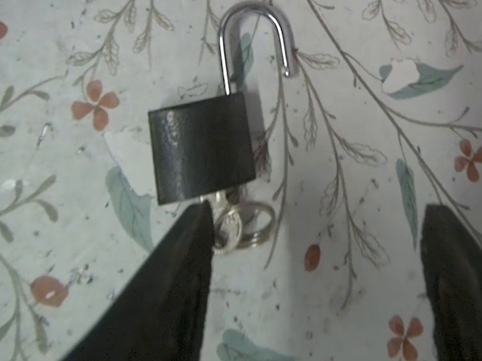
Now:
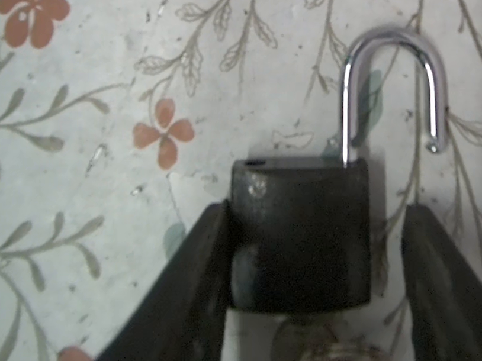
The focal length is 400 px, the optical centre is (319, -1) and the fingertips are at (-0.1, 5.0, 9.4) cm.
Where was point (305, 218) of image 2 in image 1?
[202, 131]
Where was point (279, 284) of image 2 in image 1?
[191, 177]
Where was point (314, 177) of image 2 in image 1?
[205, 104]
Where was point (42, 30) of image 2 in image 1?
out of view
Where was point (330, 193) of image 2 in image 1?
[217, 112]
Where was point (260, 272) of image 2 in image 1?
[179, 173]
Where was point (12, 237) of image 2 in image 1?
out of view
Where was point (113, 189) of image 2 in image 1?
[61, 153]
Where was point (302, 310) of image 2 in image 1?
[209, 190]
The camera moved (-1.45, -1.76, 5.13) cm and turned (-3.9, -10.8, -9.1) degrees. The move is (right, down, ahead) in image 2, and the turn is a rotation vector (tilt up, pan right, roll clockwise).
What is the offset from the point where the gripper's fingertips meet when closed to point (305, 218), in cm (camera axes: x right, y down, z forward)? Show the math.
In image 1: (202, 131)
Lens distortion: small
Without the rotation = (202, 131) rotated by (3.9, 10.8, 9.1) degrees = (266, 84)
Disparity in y = 84 − 218 = -134 px
Pixels from centre = 84 − (-1) = 85 px
Depth = (focal length × move down − pixels from centre × move ahead) / disparity = (400 × (-1.76) − 85 × 5.13) / (-134) = (-704 − 436.05) / (-134) = -1140.05 / (-134) = 8.5 cm
Right of the camera ≈ -0.3 cm
Down from the camera ≈ 4.4 cm
Offset = (right, down, depth) − fingertips = (-0.3, 4.4, 8.5) − (-0.1, 5.0, 9.4) = (-0.2, -0.6, -0.9) cm
Between the fingers? maybe
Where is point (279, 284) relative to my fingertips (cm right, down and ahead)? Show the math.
In image 1: (191, 177)
Lens distortion: small
Without the rotation = (191, 177) rotated by (3.9, 10.8, 9.1) degrees = (250, 123)
Disparity in y = 123 − 284 = -161 px
Pixels from centre = 123 − (-1) = 124 px
Depth = (focal length × move down − pixels from centre × move ahead) / disparity = (400 × (-1.76) − 124 × 5.13) / (-161) = (-704 − 636.12) / (-161) = -1340.12 / (-161) = 8.3 cm
Right of the camera ≈ -0.8 cm
Down from the camera ≈ 5.6 cm
Offset = (right, down, depth) − fingertips = (-0.8, 5.6, 8.3) − (-0.1, 5.0, 9.4) = (-0.7, 0.6, -1.1) cm
Between the fingers? yes
